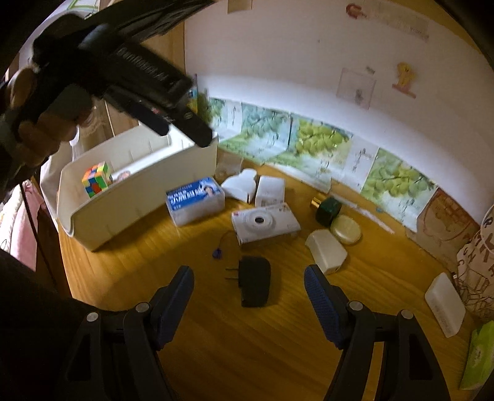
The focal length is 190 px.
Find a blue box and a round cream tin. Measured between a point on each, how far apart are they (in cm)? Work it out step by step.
Blue box: at (196, 199), depth ~ 27.1 cm
Round cream tin: at (346, 230), depth ~ 26.4 cm
Gap in the image plane ~ 23.0 cm
Depth gap = 27.1 - 26.4 = 0.7 cm
Straight-line distance = sqrt(gap in the image plane**2 + depth gap**2) = sqrt(23.0**2 + 0.7**2) = 23.0 cm
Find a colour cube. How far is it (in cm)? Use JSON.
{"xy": [97, 178], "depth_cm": 29.0}
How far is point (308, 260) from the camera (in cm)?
24.7
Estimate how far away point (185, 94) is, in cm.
8.3
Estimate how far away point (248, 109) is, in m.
0.449
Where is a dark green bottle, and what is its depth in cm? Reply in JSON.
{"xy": [327, 209], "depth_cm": 26.7}
